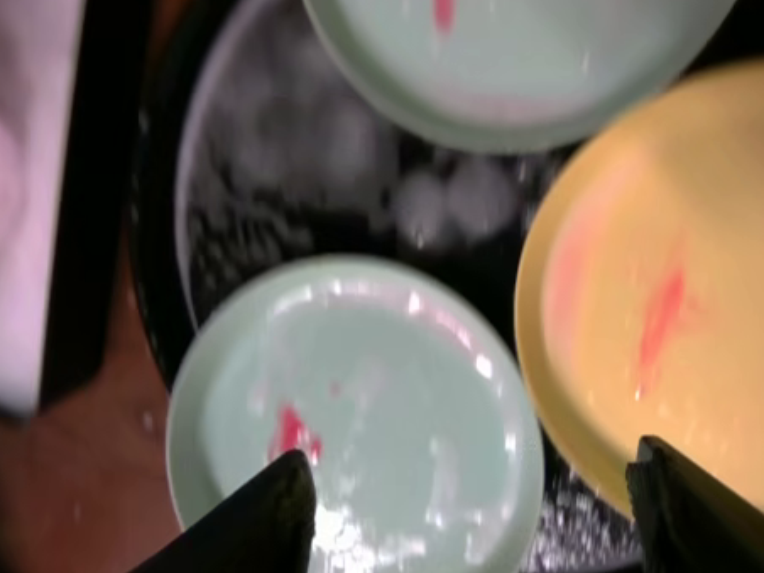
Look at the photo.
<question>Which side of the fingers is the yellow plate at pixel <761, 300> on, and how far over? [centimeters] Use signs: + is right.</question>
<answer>12.1</answer>
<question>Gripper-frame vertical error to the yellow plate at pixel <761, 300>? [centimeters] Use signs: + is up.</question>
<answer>-2.5</answer>
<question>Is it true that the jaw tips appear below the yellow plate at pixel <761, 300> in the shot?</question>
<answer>yes</answer>
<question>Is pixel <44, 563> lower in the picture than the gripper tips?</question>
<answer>yes</answer>
